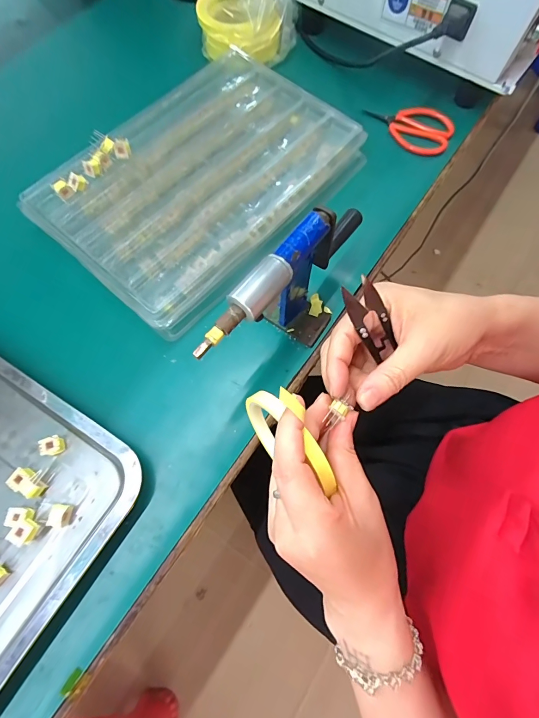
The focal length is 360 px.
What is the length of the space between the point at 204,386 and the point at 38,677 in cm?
25.0

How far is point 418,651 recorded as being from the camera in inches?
8.60

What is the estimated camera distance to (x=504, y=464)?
0.229 m

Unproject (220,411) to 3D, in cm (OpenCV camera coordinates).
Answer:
(-4.6, 5.0, 33.6)

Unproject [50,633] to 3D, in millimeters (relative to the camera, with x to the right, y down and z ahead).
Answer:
(-162, 202, 263)

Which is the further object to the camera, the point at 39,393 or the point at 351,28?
the point at 351,28

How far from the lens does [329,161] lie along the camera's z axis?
1.355 ft

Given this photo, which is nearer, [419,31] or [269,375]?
[269,375]

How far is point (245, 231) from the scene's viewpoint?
15.06 inches

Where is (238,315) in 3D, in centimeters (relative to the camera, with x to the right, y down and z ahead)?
(-2.1, -2.9, 23.7)

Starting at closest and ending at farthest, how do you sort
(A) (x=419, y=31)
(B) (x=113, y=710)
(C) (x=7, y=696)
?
(C) (x=7, y=696), (A) (x=419, y=31), (B) (x=113, y=710)

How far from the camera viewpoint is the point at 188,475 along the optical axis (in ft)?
1.046

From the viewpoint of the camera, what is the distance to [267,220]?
386mm

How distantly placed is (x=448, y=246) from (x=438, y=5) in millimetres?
972

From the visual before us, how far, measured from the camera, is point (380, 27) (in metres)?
0.447

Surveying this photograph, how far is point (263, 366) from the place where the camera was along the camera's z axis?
0.351 meters

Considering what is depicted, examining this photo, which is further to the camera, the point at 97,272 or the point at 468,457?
the point at 97,272

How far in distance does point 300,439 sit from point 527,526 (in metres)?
0.133

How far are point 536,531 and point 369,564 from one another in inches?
3.58

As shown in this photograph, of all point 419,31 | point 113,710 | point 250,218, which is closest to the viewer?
point 250,218

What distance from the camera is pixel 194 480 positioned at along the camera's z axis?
31.7cm

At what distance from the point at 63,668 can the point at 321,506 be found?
25.3 centimetres

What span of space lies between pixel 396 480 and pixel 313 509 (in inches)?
9.42
